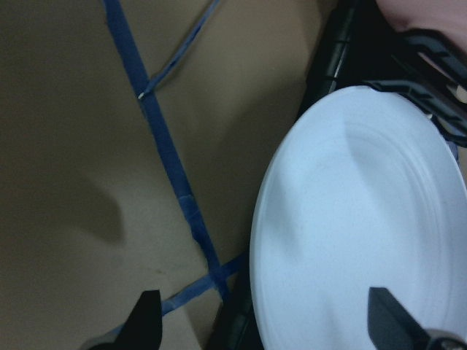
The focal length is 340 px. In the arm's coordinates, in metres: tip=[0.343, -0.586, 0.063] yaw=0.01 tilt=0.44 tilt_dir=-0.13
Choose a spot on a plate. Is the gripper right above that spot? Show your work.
Plate: at (360, 209)
Going straight down, the gripper lands at: (214, 252)
Gap right in the picture ≈ 0.104 m
Gap up in the picture ≈ 0.018 m
Picture right, in the arm's axes = (cos(yaw), sin(yaw)) = (cos(0.01), sin(0.01)) = (1.000, 0.010)
Picture up, in the arm's axes = (-sin(yaw), cos(yaw)) = (-0.010, 1.000)
Move = gap right * picture right + gap up * picture up = 0.104 * (1.000, 0.010) + 0.018 * (-0.010, 1.000) = (0.104, 0.019) m
New position = tip + move = (0.343, -0.586) + (0.104, 0.019) = (0.447, -0.567) m
Distance to move = sqrt(0.104^2 + 0.019^2) = 0.106 m
Lined up (within 0.02 m)? 0.106 >= 0.02, so no
